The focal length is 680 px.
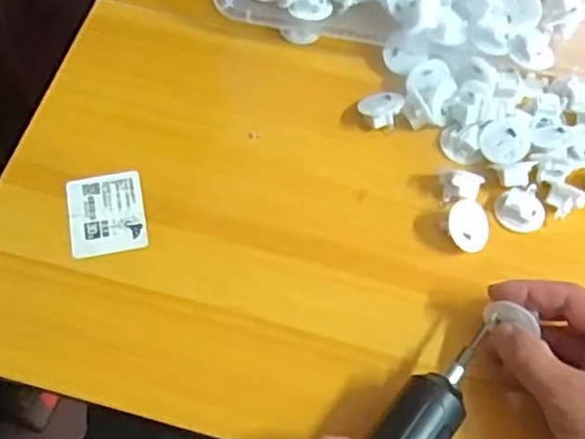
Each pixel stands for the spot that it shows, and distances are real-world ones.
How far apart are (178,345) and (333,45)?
25.6 cm

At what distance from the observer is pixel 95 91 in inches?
19.38

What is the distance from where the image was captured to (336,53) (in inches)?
20.64

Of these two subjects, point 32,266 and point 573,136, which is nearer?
point 32,266

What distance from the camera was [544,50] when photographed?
0.495m

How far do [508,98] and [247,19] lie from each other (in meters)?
0.200

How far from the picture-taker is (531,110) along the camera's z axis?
19.69 inches

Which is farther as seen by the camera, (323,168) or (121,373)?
(323,168)

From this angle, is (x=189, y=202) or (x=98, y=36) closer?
(x=189, y=202)

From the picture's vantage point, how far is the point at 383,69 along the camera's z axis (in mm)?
516

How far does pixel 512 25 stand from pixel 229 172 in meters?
0.234

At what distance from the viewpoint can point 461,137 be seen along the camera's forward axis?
48.8 cm

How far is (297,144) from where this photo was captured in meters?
0.489

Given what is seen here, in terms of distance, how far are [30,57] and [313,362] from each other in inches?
15.14

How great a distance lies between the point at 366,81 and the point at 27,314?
0.947 feet

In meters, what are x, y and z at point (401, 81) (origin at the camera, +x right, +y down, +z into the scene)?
(0.081, -0.102, 0.510)

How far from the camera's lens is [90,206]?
45.5 cm

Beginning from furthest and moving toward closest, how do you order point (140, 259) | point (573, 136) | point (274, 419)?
point (573, 136) > point (140, 259) > point (274, 419)

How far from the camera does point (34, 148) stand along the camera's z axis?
18.38 inches

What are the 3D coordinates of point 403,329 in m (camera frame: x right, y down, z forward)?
(0.071, 0.070, 0.435)

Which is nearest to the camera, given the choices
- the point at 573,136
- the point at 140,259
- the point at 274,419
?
the point at 274,419

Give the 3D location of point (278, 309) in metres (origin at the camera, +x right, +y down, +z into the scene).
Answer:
(-0.009, 0.058, 0.439)

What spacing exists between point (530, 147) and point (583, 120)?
5.4cm
